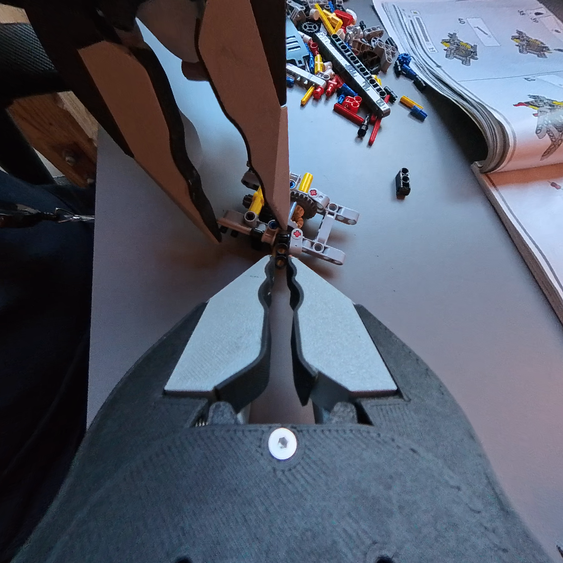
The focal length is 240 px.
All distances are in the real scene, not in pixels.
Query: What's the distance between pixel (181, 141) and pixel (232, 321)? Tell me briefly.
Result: Approximately 4.1 inches.
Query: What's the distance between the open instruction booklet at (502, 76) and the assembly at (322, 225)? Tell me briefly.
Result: Approximately 9.6 inches.
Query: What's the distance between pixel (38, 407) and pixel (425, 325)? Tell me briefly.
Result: Approximately 11.0 inches.
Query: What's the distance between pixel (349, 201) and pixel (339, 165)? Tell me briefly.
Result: Approximately 1.5 inches.
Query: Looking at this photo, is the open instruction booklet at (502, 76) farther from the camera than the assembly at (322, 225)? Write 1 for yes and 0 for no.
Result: 1
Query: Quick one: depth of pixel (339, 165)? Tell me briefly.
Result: 7.9 inches or so.
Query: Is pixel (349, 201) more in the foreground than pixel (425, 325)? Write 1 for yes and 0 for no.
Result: 0
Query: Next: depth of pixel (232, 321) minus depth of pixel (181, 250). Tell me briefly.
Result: Estimated -3.2 inches.
